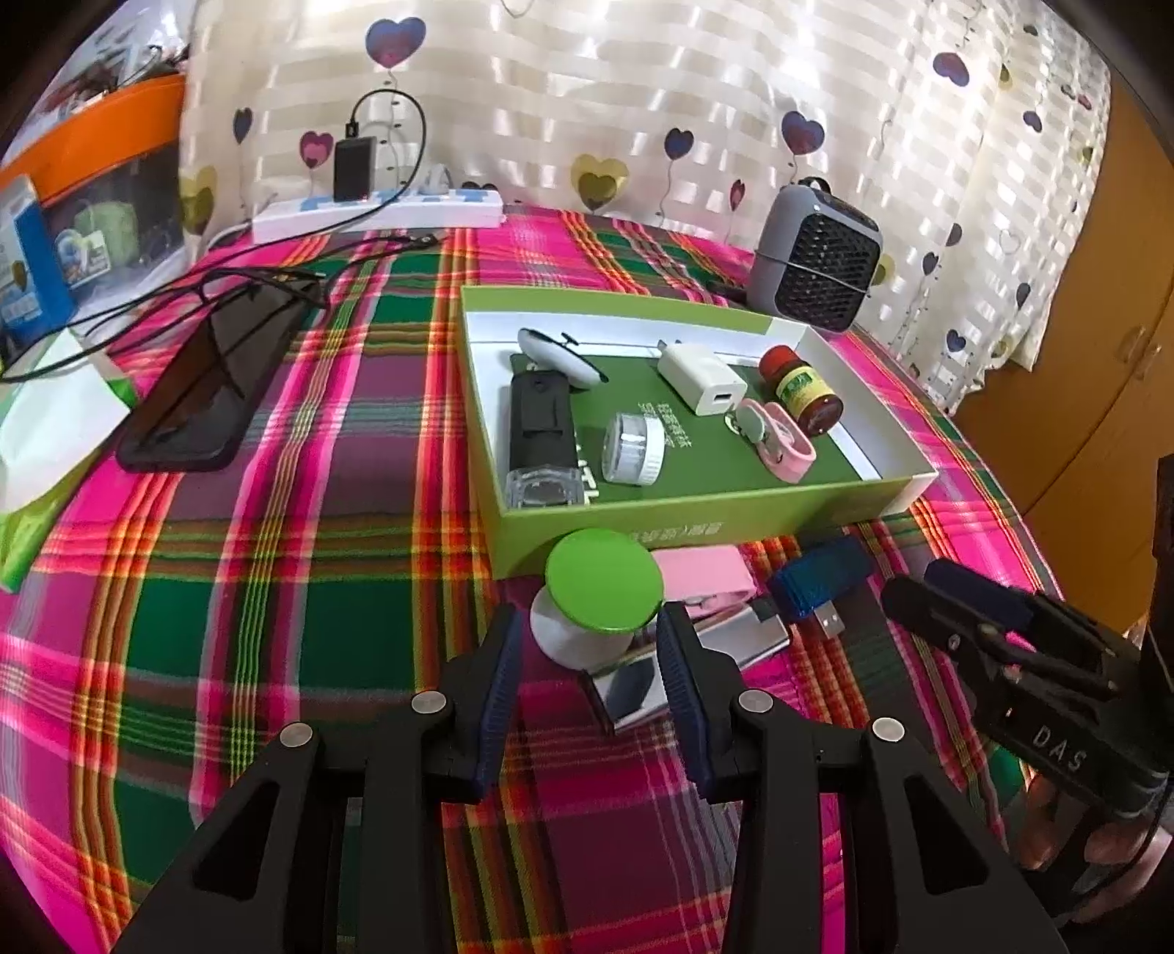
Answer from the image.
If the image were rotated a full 360 degrees, which side would the pink clip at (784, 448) be on, left or right?
Answer: Right.
Is less or more of the pink clip found on the photo's left half than on its right half?
Answer: Less.
